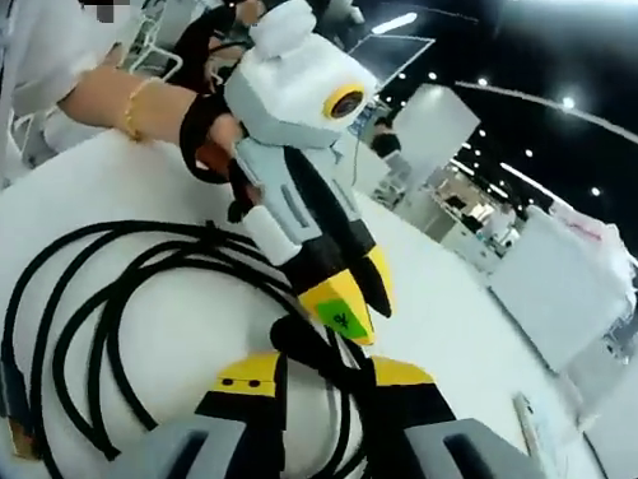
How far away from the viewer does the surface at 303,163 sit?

Approx. 17.3 cm

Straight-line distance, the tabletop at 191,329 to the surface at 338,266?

Approx. 8.6 cm

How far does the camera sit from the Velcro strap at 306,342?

Approx. 13.5 cm

